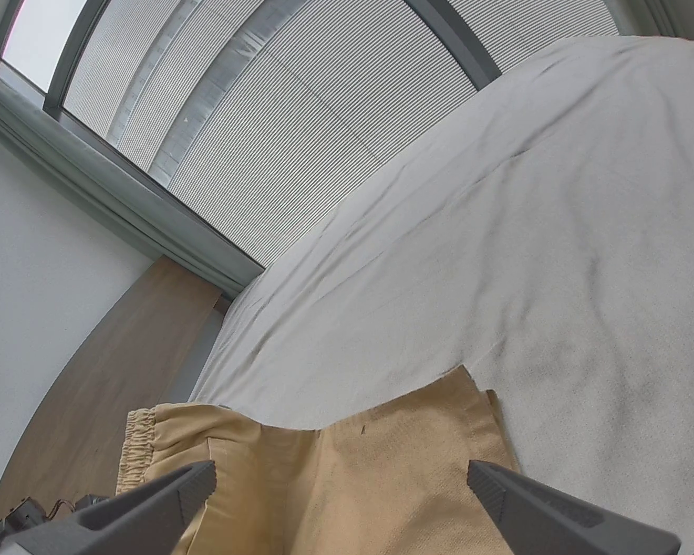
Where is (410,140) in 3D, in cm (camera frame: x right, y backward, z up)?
(27.4, -114.9, 60.5)

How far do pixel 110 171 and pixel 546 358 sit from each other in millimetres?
1642

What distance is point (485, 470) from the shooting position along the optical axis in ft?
0.23

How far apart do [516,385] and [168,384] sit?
3.866ft

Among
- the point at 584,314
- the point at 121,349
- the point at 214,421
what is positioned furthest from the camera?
the point at 121,349

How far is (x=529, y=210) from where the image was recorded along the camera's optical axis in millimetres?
308

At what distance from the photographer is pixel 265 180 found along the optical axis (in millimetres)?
1242

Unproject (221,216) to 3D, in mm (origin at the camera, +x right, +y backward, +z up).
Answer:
(-631, -1321, 328)

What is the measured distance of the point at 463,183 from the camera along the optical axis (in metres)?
0.48

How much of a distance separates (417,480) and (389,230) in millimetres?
472

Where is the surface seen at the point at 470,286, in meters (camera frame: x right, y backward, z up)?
(0.142, -0.301, -0.008)

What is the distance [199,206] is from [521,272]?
1.44 m

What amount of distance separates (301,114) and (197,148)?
1.672 ft

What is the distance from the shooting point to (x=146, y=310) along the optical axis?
1.05 metres

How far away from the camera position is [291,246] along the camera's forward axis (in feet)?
4.21

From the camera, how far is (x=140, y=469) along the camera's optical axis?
15.9cm

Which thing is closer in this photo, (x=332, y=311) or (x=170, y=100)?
(x=332, y=311)

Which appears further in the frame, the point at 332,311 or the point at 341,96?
the point at 341,96

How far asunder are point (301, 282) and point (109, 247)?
118.2 cm

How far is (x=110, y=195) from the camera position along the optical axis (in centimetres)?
106.5

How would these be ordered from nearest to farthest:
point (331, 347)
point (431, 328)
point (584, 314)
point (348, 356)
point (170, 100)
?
point (584, 314)
point (431, 328)
point (348, 356)
point (331, 347)
point (170, 100)

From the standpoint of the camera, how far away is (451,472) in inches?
6.41

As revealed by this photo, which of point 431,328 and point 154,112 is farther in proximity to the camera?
point 154,112
